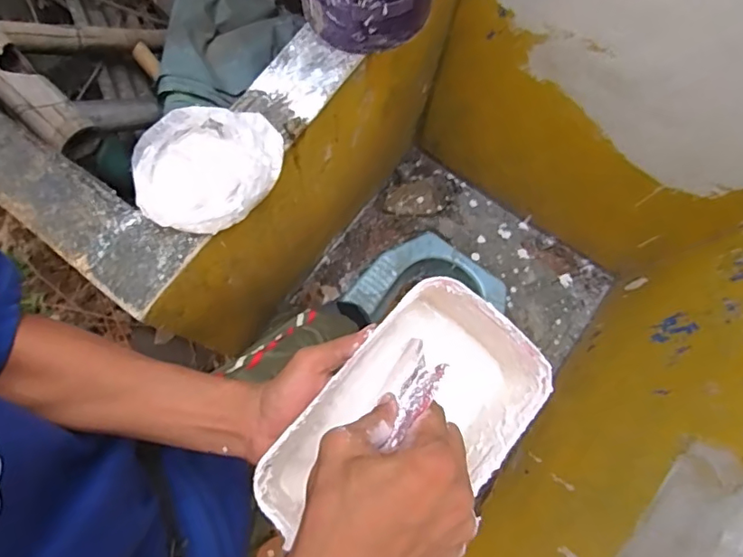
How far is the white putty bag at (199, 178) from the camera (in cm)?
64.0
